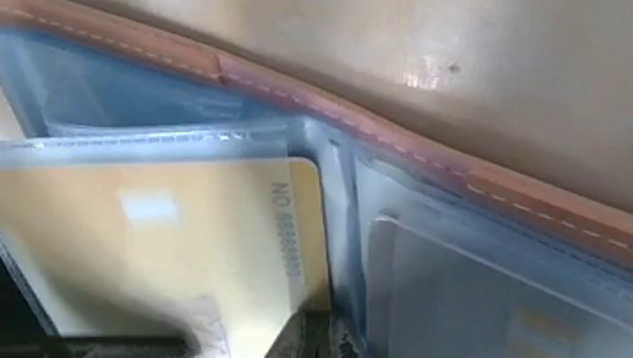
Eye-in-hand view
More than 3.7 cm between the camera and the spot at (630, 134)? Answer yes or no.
yes
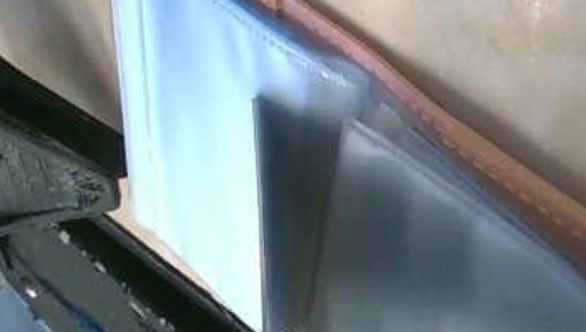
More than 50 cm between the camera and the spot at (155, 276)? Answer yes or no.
no
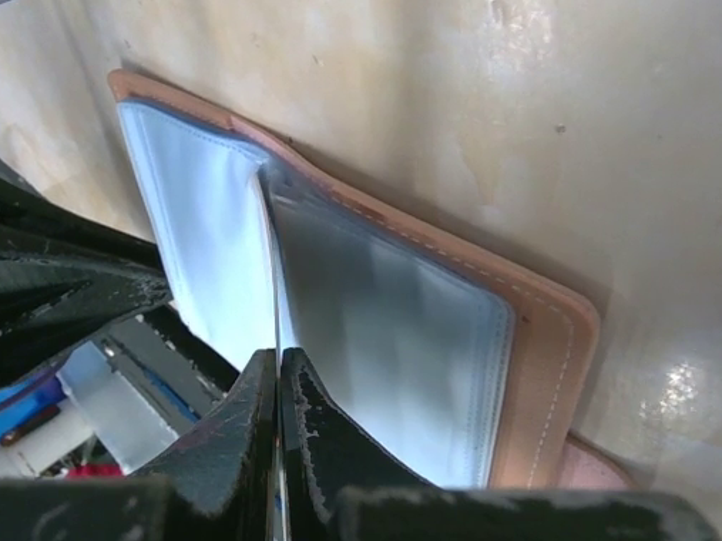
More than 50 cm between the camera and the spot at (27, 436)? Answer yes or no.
yes
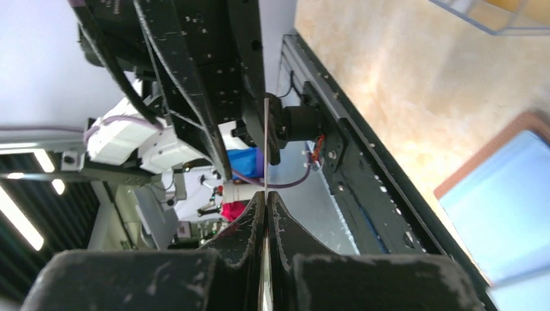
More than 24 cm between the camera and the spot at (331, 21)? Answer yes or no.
yes
